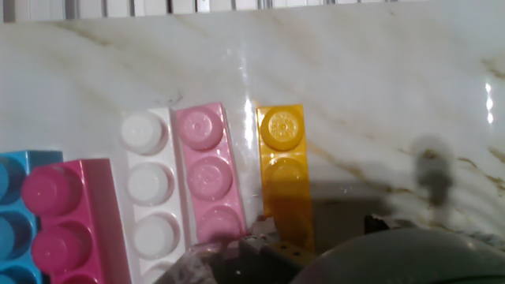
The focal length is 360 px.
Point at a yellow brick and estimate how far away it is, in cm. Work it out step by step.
Location: (281, 125)
Edge pixels: (262, 181), (307, 177)
Size in pixels = sqrt((307 - 262)^2 + (181 - 177)^2) = 45 px
Physical size ≈ 2.9 cm
Depth = focal length * physical size / size in pixels = 360 * 2.9 / 45 = 23.2 cm
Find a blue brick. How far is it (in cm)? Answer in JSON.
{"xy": [20, 272], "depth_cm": 20.5}
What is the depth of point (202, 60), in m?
0.254
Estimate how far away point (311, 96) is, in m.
0.254
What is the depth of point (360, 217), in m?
0.252
